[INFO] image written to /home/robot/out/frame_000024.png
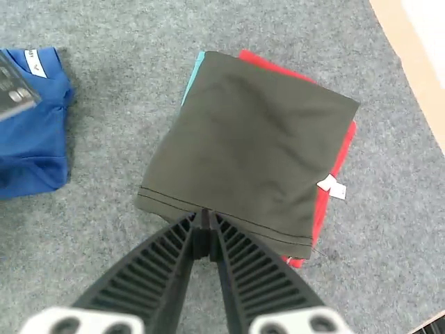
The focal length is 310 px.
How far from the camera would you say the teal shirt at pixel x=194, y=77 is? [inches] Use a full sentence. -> Relative to the camera, the teal shirt at pixel x=194, y=77 sits at a depth of 12.6 in.
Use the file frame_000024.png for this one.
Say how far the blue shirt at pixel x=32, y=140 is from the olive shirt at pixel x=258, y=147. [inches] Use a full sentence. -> From the blue shirt at pixel x=32, y=140 to the olive shirt at pixel x=258, y=147 it is 8.2 in.
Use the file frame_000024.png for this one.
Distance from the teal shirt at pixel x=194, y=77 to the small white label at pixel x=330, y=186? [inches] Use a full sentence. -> The estimated distance from the teal shirt at pixel x=194, y=77 to the small white label at pixel x=330, y=186 is 6.8 in.
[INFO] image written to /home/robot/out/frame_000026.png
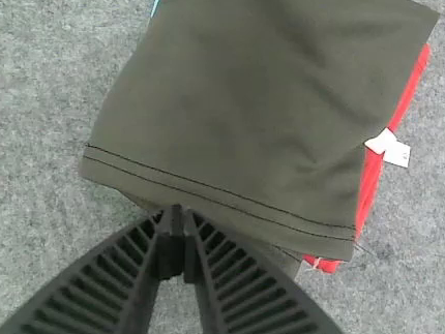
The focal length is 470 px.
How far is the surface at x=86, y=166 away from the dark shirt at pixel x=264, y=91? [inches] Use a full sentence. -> As the crow flies, the surface at x=86, y=166 to the dark shirt at pixel x=264, y=91 is 4.3 in.
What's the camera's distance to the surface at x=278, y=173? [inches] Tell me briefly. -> The surface at x=278, y=173 sits 10.1 in from the camera.
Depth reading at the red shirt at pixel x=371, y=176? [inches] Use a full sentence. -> The red shirt at pixel x=371, y=176 lies at roughly 10.9 in from the camera.
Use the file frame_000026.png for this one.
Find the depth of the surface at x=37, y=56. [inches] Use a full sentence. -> The surface at x=37, y=56 appears at a camera distance of 11.8 in.
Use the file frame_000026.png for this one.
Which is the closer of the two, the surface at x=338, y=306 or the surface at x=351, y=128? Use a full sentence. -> Between the surface at x=338, y=306 and the surface at x=351, y=128, the one closer to the camera is the surface at x=351, y=128.
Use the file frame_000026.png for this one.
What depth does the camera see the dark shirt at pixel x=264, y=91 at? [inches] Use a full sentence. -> The dark shirt at pixel x=264, y=91 has a depth from the camera of 10.5 in.
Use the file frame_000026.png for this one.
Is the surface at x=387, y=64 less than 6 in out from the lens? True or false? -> False.
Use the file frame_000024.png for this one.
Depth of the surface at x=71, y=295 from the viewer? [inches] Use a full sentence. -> From the lens, the surface at x=71, y=295 is about 11.0 in away.
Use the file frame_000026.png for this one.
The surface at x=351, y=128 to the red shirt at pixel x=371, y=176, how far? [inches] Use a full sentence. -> The real-world distance between the surface at x=351, y=128 and the red shirt at pixel x=371, y=176 is approximately 1.4 in.
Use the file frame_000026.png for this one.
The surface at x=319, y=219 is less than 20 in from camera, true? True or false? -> True.
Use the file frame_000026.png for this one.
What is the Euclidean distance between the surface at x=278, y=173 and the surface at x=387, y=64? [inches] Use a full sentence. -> The segment joining the surface at x=278, y=173 and the surface at x=387, y=64 has a length of 3.4 in.
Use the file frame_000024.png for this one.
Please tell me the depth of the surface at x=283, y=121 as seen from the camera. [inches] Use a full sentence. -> Measured from the camera, the surface at x=283, y=121 is 11.5 in away.
